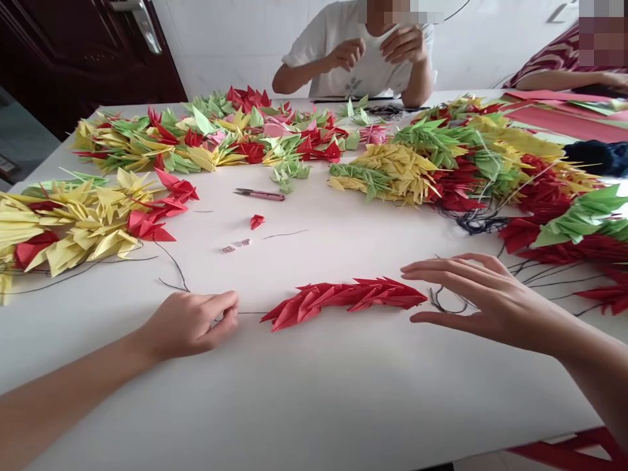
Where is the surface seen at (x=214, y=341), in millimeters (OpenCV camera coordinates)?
(-101, 142, 193)

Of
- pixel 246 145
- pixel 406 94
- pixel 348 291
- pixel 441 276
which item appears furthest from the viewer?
pixel 406 94

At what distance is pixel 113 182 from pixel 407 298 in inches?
23.64

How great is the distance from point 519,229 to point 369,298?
0.32 metres

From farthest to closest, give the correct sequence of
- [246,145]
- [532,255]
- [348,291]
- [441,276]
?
1. [246,145]
2. [532,255]
3. [348,291]
4. [441,276]

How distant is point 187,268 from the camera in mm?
277

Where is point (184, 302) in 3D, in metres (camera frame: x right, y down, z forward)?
(-0.137, 0.093, 0.196)

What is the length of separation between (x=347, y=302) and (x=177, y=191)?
0.38m

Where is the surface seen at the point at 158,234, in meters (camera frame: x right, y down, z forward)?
(-0.260, -0.003, 0.306)

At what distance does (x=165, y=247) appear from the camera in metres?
0.29

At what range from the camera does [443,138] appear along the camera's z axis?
1.233ft

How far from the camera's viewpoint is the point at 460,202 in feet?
1.35

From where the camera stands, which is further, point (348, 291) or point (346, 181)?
point (346, 181)

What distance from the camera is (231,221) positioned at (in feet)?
1.14

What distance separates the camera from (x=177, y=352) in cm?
17.9

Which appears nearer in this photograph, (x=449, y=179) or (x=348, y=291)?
(x=348, y=291)

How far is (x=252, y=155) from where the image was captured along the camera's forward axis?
18.56 inches

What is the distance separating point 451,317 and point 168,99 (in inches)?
70.10

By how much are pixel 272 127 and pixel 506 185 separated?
0.51 m

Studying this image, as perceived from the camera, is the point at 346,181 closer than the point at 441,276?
No

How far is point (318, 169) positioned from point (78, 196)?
48.8cm

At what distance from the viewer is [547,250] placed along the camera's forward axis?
1.244ft

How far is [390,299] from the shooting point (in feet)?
0.88
